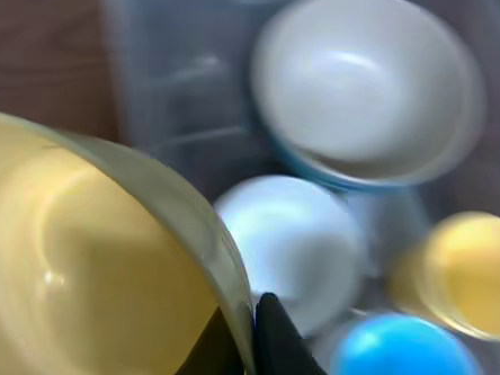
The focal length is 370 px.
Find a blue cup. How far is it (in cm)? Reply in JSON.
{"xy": [399, 349], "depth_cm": 22.2}
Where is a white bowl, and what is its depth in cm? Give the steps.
Position in the image: (291, 224)
Edge pixels: (269, 176), (331, 318)
Span in pixels = √((331 − 269)² + (318 − 176)²) = 155 px
Actual span ≈ 12.0 cm
Distance = focal length × actual span ÷ span in pixels = 370 × 12.0 ÷ 155 = 28.6 cm
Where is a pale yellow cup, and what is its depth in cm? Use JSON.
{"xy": [479, 280], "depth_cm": 27.5}
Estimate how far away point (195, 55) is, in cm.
38.7
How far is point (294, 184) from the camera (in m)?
0.279
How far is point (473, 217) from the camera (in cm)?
23.9
